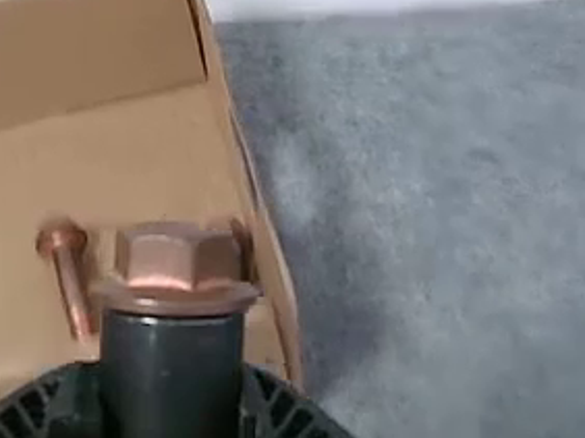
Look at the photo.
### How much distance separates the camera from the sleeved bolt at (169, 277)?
approximately 4.6 in

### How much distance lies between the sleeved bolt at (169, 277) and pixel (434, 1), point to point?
approximately 14.4 in

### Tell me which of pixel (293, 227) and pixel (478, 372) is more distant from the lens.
pixel (293, 227)

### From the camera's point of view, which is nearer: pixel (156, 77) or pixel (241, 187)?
pixel (241, 187)

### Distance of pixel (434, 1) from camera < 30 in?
yes

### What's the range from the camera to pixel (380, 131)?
approximately 15.8 in

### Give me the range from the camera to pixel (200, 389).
approximately 4.6 in

